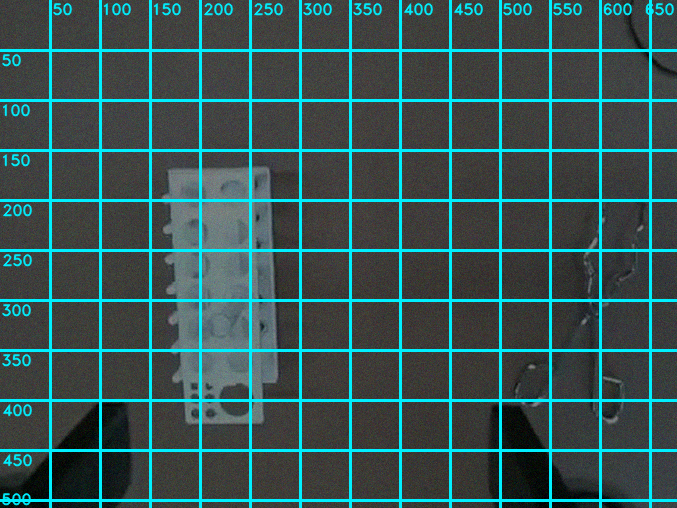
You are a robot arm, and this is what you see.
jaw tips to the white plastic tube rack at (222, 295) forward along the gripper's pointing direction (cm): 36.3
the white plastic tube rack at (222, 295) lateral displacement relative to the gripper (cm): left: 10.4
